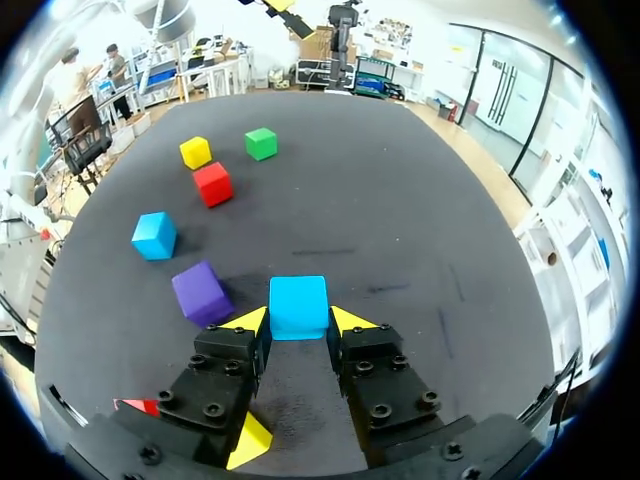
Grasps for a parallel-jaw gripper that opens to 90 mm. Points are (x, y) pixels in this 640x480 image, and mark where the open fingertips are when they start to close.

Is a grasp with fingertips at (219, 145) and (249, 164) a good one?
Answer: No

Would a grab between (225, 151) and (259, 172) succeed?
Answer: No

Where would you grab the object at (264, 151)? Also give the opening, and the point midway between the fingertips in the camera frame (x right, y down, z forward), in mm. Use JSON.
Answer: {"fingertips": [[238, 152], [283, 143]], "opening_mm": 63, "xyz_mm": [-60, -113, 260]}

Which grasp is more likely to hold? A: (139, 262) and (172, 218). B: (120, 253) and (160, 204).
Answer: A

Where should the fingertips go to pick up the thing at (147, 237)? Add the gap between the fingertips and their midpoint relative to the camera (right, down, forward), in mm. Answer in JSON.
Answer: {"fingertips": [[134, 268], [179, 214]], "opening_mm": 71, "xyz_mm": [-140, 6, 162]}

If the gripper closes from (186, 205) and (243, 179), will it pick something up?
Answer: Yes

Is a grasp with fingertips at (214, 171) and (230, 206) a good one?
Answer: Yes

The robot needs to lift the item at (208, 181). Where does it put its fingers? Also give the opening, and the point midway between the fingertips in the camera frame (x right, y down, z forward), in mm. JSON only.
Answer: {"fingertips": [[191, 201], [236, 180]], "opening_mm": 54, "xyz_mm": [-97, -45, 204]}

